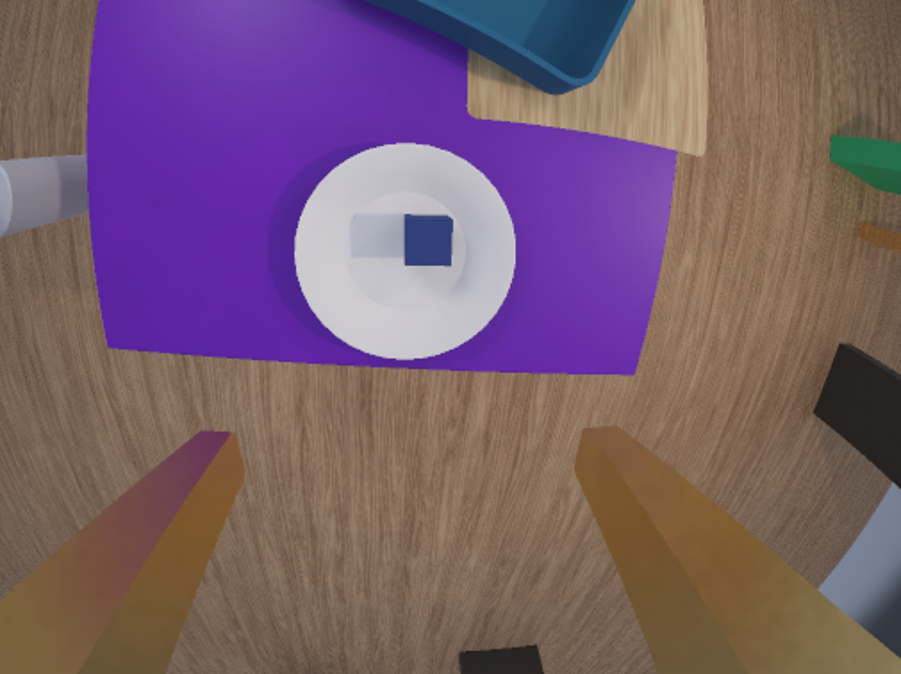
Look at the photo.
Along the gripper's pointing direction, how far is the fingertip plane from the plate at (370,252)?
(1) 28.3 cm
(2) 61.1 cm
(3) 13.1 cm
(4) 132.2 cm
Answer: (1)
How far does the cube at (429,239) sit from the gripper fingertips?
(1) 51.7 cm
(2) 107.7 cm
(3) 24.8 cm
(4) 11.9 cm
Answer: (3)
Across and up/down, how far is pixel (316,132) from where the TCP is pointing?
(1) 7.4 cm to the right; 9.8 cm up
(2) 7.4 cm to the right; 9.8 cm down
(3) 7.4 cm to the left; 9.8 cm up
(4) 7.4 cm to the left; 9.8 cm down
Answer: (3)
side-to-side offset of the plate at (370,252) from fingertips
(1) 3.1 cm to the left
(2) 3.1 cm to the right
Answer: (1)
